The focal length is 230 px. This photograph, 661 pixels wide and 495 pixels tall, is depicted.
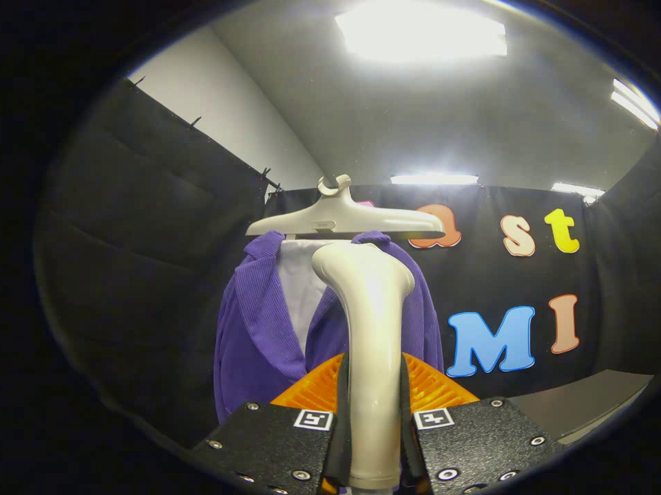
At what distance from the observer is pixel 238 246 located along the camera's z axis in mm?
1037

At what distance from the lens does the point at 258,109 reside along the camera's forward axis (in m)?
1.66

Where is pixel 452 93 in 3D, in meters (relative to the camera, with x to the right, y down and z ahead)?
(0.946, -1.581, 1.301)

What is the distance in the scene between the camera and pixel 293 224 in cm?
40.5

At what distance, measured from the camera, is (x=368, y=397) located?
0.09 metres

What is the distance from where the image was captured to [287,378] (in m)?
0.24

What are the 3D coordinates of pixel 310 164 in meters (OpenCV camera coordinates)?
(-0.285, -1.161, 2.606)

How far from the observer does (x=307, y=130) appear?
223.0cm

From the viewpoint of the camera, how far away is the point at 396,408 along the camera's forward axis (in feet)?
0.28

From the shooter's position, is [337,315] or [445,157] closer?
[337,315]

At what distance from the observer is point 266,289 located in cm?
33.2

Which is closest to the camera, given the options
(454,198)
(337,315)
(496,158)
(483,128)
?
(337,315)

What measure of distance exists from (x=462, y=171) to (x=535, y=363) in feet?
8.27

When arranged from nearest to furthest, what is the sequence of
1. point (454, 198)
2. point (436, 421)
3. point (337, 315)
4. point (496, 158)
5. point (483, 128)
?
point (436, 421) → point (337, 315) → point (454, 198) → point (483, 128) → point (496, 158)

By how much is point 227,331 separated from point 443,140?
2515mm

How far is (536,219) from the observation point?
27.86 inches

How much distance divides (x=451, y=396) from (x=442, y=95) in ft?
7.40

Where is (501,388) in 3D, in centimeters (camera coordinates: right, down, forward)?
(58.8, 60.0, 47.8)

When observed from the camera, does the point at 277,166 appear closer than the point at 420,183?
No

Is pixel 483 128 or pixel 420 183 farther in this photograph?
pixel 483 128

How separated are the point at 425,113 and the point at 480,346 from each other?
7.144 feet

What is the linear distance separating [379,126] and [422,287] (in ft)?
7.48

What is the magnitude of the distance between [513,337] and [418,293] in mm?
683
